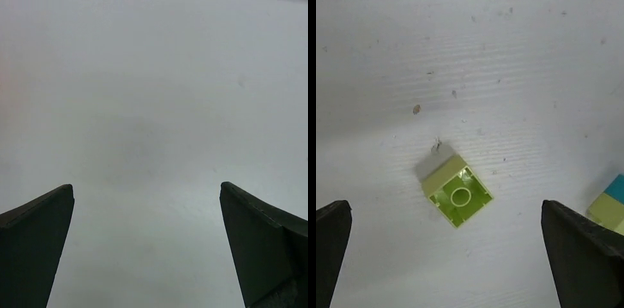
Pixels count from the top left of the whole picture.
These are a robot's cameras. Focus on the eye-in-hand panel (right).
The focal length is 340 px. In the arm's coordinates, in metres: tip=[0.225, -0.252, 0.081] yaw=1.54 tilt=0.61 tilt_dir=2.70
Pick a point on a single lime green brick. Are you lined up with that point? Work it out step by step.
Single lime green brick: pixel (459, 189)
Spot straight below the gripper: (417, 162)
Gap right in the picture ~ 0.023 m
Gap up in the picture ~ -0.015 m
Picture right, in the arm's axes = (cos(yaw), sin(yaw)) = (cos(1.54), sin(1.54)) = (0.031, 1.000)
Picture up, in the arm's axes = (-sin(yaw), cos(yaw)) = (-1.000, 0.031)
Move = gap right * picture right + gap up * picture up = 0.023 * (0.031, 1.000) + (-0.015) * (-1.000, 0.031) = (0.016, 0.023) m
Target = tip + move = (0.225, -0.252) + (0.016, 0.023) = (0.241, -0.229) m
Length of the move = sqrt(0.016**2 + 0.023**2) = 0.028 m
Lined up (within 0.02 m)? 0.028 >= 0.02, so no
